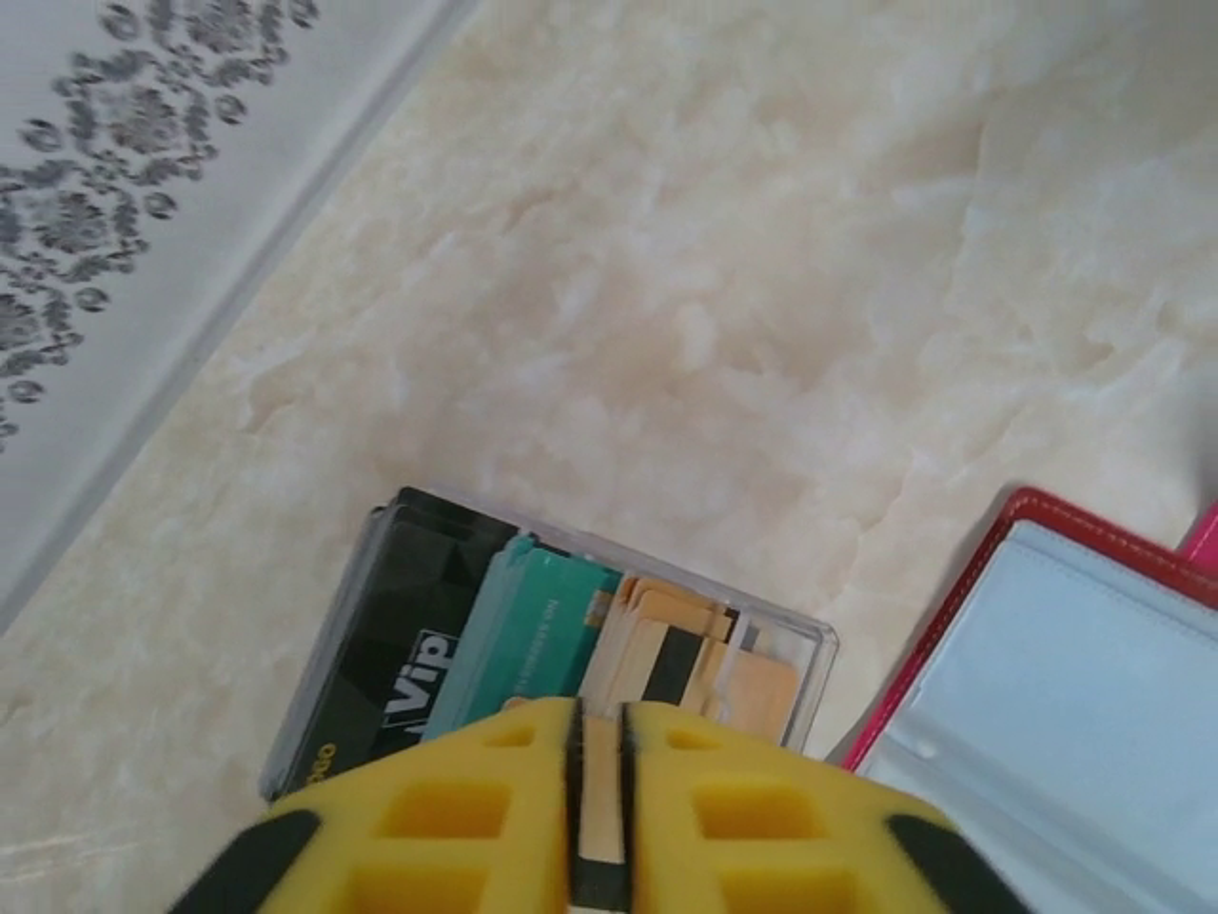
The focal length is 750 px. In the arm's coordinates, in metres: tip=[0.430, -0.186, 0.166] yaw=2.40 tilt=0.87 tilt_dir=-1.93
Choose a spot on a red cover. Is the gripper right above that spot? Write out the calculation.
Red cover: pixel (1165, 566)
Going straight down, the gripper lands at: (803, 730)
Gap right in the image ≈ 0.097 m
Gap up in the image ≈ 0.041 m
Image right, in the arm's axes = (cos(yaw), sin(yaw)) = (cos(2.40), sin(2.40)) = (-0.737, 0.675)
Image up, in the arm's axes = (-sin(yaw), cos(yaw)) = (-0.675, -0.737)
Move = gap right · image right + gap up · image up = 0.097 · (-0.737, 0.675) + 0.041 · (-0.675, -0.737) = (-0.099, 0.035) m
Target = tip + move = (0.430, -0.186) + (-0.099, 0.035) = (0.331, -0.151) m
Distance to move = √((-0.099)² + 0.035²) = 0.105 m
Lined up (within 0.02 m)? 0.105 ≥ 0.02, so no
